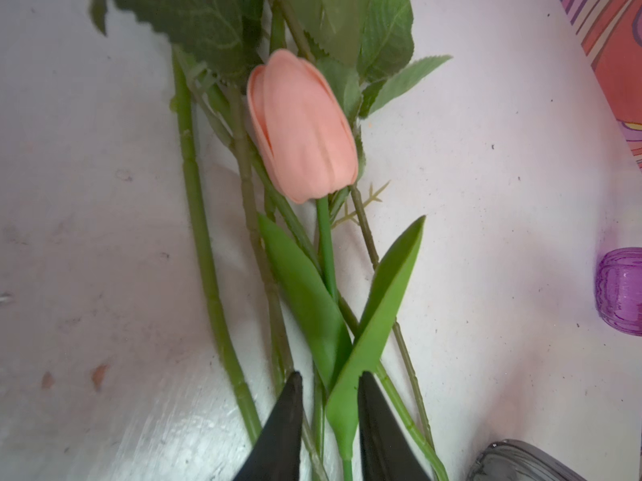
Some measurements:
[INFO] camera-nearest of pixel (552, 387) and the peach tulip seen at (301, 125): the peach tulip seen at (301, 125)
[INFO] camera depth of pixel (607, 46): 346 mm
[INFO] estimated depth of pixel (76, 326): 90 mm
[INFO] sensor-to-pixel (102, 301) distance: 93 mm
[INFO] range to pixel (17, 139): 83 mm
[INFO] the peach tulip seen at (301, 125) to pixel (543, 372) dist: 330 mm
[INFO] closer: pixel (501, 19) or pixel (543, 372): pixel (501, 19)
